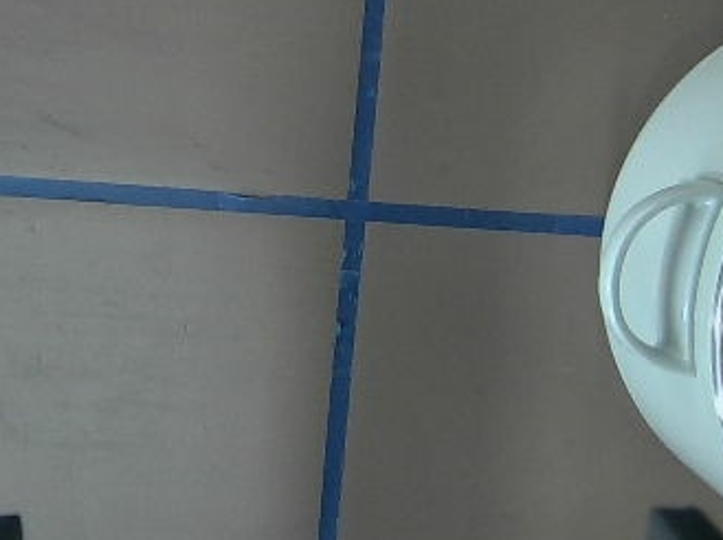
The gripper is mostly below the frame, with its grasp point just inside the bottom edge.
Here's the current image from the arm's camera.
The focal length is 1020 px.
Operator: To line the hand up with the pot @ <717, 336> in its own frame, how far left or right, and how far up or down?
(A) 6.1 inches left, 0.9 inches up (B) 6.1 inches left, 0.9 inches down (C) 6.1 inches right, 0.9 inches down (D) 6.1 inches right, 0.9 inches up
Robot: C
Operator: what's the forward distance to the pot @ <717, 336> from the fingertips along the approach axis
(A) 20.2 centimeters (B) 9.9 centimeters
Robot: A
